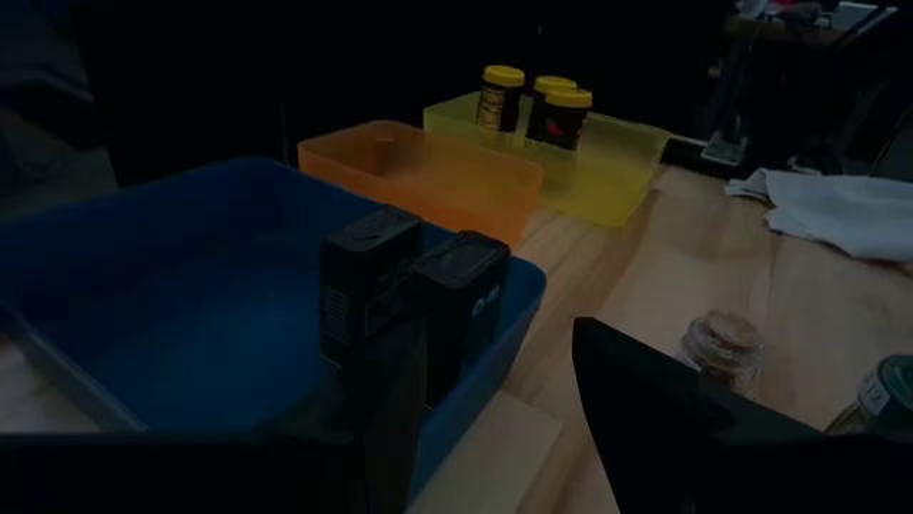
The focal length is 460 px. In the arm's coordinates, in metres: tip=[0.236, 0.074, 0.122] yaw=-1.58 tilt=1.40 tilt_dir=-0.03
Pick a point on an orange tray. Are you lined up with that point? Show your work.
Orange tray: at (430, 173)
Where the gripper would land if lowered straight down: below the picture
Error right in the picture: about -0.031 m
Error up in the picture: about 0.382 m
Picture right, in the arm's axes = (cos(yaw), sin(yaw)) = (cos(-1.58), sin(-1.58)) = (-0.009, -1.000)
Picture up, in the arm's axes = (-sin(yaw), cos(yaw)) = (1.000, -0.009)
Move = error right * picture right + error up * picture up = -0.031 * (-0.009, -1.000) + 0.382 * (1.000, -0.009) = (0.382, 0.028) m
New position = tip + move = (0.236, 0.074) + (0.382, 0.028) = (0.618, 0.102) m
Distance to move = sqrt(0.382^2 + 0.028^2) = 0.383 m
Lined up (within 0.02 m)? 0.383 >= 0.02, so no
